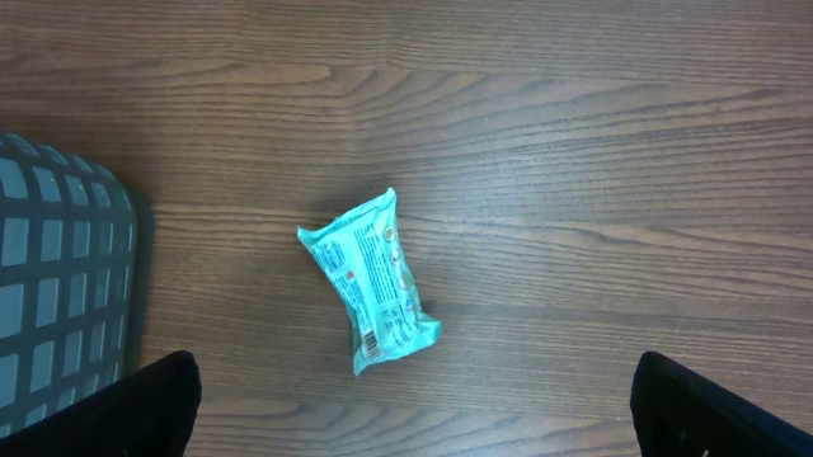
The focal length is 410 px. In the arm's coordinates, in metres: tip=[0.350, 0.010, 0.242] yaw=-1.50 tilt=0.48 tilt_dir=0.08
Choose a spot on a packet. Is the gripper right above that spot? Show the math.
Packet: pixel (353, 248)
Spot straight below the gripper: (409, 280)
Offset right in the picture ≈ -0.042 m
Offset up in the picture ≈ 0.024 m
Picture right, in the arm's axes = (cos(yaw), sin(yaw)) = (cos(-1.50), sin(-1.50)) = (0.071, -0.997)
Picture up, in the arm's axes = (-sin(yaw), cos(yaw)) = (0.997, 0.071)
Move = offset right · picture right + offset up · picture up = -0.042 · (0.071, -0.997) + 0.024 · (0.997, 0.071) = (0.021, 0.044) m
New position = tip + move = (0.350, 0.010) + (0.021, 0.044) = (0.371, 0.054) m
Length of the move = √(0.021² + 0.044²) = 0.049 m
Lined up (within 0.02 m)? 0.049 ≥ 0.02, so no
